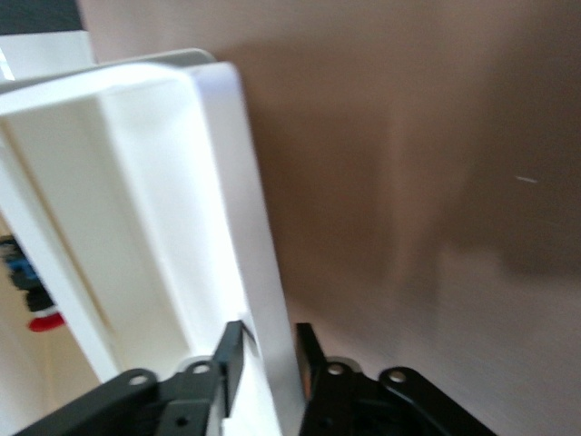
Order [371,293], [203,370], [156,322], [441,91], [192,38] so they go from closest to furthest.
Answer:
1. [203,370]
2. [441,91]
3. [371,293]
4. [192,38]
5. [156,322]

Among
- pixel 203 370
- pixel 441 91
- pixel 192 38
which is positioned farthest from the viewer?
pixel 192 38

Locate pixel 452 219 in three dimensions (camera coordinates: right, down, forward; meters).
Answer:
(0.070, -0.001, 0.154)

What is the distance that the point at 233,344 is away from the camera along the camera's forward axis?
0.142 m

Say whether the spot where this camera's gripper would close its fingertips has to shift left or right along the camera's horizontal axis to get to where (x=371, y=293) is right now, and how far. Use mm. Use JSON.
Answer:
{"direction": "right", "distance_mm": 59}

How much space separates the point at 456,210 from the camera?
0.152m

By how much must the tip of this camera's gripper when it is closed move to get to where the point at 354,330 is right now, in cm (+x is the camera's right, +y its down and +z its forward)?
(5.4, 1.5, 8.6)

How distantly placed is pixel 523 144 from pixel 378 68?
0.070 meters

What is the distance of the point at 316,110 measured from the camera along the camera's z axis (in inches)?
7.94

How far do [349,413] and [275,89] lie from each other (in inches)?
7.58

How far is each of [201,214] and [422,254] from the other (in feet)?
0.447

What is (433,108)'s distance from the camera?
0.143 m

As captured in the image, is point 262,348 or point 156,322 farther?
point 156,322

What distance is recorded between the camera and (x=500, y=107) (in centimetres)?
12.3

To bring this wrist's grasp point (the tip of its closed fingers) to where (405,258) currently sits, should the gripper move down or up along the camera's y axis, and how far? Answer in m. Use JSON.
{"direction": "up", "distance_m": 0.043}

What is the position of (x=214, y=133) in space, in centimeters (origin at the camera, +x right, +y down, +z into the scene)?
(-2.6, -2.9, 11.8)

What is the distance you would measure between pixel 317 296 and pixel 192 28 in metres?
0.241

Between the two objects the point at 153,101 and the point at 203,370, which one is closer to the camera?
the point at 203,370

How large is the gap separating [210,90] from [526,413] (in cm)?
19.1

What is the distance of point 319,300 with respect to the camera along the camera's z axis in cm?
27.7

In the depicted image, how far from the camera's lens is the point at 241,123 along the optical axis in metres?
0.124

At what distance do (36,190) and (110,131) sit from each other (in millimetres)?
64

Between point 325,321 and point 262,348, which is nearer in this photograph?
point 262,348

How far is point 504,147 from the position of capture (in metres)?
0.127

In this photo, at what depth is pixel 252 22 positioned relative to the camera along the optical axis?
0.220 meters

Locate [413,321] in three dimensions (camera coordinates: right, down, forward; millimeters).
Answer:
(68, 56, 198)

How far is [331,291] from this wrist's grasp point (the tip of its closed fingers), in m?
0.101
